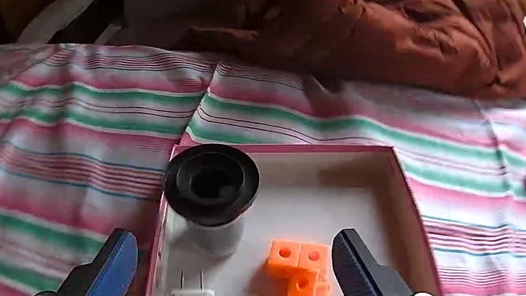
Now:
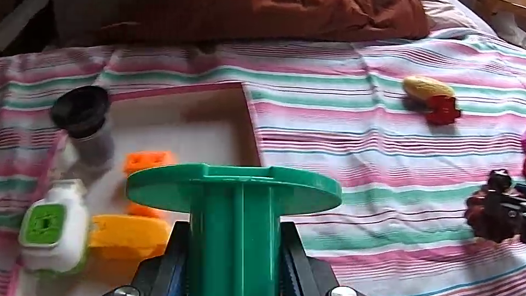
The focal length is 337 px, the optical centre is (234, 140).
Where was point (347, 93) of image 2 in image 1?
[479, 171]
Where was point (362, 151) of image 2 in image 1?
[498, 252]
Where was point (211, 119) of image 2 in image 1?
[350, 193]
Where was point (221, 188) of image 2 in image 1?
moved
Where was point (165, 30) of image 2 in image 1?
[284, 54]
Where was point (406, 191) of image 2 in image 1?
out of view
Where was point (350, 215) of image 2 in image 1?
out of view
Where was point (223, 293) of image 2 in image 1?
out of view
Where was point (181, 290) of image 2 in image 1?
on the gripper
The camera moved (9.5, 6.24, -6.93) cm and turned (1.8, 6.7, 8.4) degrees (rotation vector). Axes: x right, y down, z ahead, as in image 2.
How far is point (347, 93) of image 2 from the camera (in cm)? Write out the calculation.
Match in image 1: (479, 171)
Lens distortion: too large to triangulate
Depth by eye ≈ 38.7 cm
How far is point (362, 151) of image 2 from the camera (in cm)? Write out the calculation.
Match in image 1: (498, 252)
Lens distortion: too large to triangulate
Depth by eye ≈ 31.4 cm
